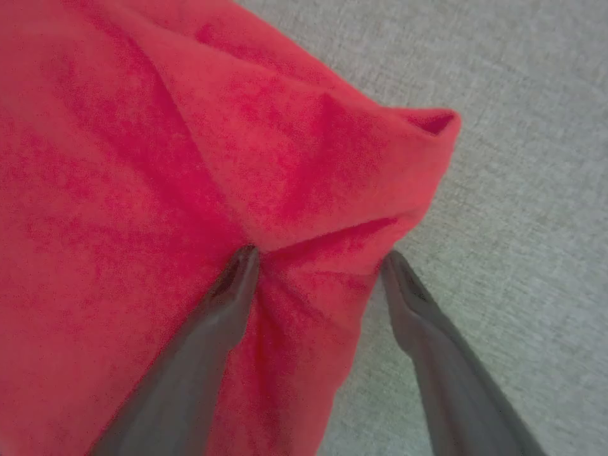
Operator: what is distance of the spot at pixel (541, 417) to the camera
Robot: Approx. 0.097 meters.
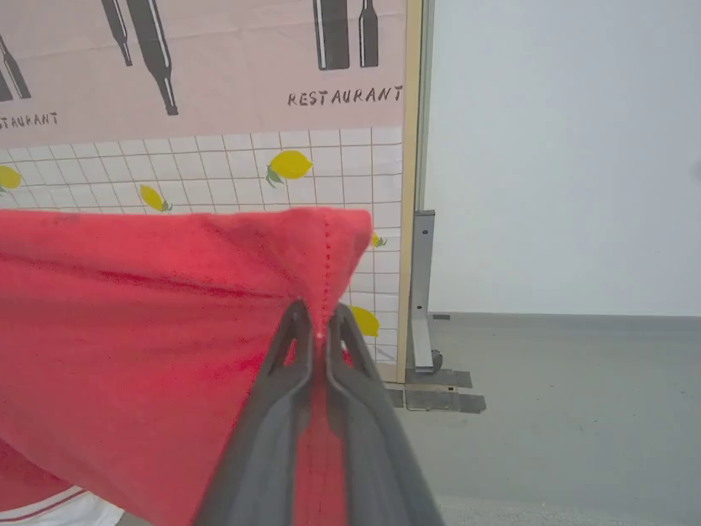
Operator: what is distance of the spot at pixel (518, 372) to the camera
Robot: Approx. 1.009 meters.
